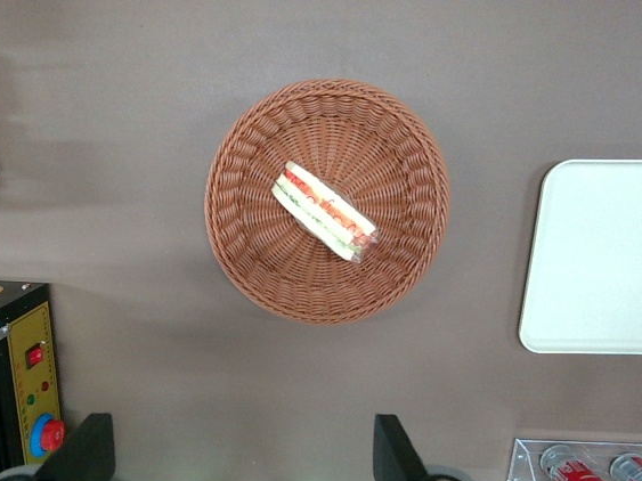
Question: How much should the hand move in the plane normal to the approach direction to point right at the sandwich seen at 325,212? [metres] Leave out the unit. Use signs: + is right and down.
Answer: 0.064, -0.071

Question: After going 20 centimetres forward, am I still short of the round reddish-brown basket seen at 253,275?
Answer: yes

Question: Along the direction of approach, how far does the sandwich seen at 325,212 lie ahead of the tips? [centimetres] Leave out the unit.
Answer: 34.4

